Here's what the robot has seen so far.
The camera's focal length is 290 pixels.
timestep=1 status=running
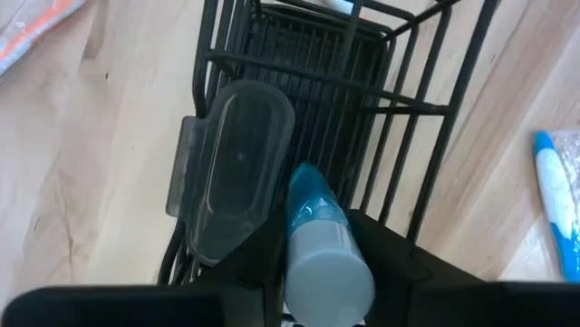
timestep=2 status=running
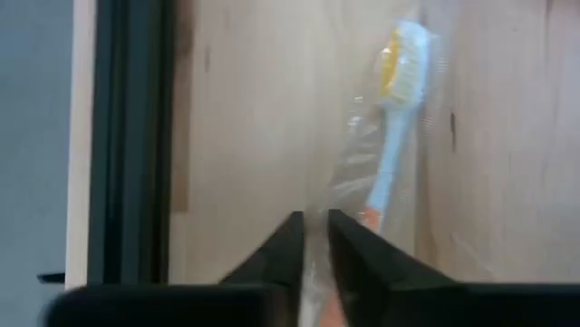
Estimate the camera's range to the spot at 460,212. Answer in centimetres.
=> 9.5 centimetres
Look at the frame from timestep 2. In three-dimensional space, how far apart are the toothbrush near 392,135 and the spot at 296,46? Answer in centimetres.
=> 4.4 centimetres
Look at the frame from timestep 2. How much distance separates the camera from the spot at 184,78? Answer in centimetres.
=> 10.8 centimetres
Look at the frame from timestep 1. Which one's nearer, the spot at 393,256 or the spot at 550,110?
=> the spot at 393,256
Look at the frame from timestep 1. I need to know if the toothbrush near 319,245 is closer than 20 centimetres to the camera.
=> yep
